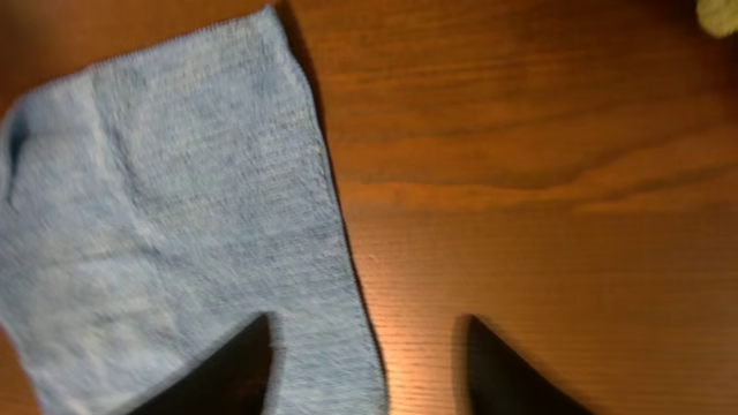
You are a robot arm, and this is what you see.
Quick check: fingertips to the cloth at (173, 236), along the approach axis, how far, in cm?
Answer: 16.2
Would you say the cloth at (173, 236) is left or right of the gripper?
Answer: left
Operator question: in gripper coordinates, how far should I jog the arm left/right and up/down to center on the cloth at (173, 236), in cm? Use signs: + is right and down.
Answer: -14.0, 6.1
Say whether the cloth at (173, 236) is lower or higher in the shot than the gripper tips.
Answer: higher
